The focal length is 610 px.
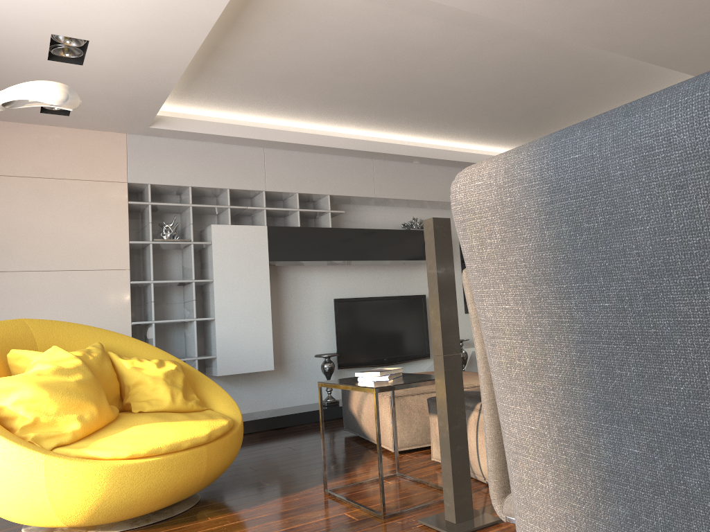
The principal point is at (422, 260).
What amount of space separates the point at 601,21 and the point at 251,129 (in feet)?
10.0

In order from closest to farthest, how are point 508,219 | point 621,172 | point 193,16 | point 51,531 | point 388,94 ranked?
point 621,172 → point 508,219 → point 51,531 → point 193,16 → point 388,94

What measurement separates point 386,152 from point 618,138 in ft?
19.0

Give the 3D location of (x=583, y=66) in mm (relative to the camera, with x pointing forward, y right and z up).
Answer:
(4701, 1245, 1490)

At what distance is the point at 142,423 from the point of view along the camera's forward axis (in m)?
2.95

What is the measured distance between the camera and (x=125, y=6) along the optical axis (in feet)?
9.97

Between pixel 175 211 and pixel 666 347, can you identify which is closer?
pixel 666 347

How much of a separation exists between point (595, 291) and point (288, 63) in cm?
425

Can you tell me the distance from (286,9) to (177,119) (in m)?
1.86

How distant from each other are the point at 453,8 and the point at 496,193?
354cm

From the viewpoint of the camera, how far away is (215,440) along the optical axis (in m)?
3.06

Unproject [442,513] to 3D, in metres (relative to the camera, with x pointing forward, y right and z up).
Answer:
(2.59, 0.08, -1.08)

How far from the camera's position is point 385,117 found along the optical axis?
218 inches

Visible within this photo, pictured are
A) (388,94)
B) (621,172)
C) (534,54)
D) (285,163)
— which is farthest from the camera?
(285,163)

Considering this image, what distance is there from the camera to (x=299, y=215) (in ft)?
18.6

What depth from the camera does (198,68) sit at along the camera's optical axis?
13.9ft

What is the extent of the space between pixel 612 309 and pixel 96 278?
5008 mm

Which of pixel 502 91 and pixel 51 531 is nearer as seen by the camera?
pixel 51 531

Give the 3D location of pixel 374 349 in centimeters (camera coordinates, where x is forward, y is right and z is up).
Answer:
(621, -49, -91)

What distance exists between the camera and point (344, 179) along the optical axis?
598 centimetres

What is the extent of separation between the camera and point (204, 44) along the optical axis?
390 cm

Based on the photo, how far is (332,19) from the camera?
12.1 feet

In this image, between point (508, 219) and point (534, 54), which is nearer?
point (508, 219)
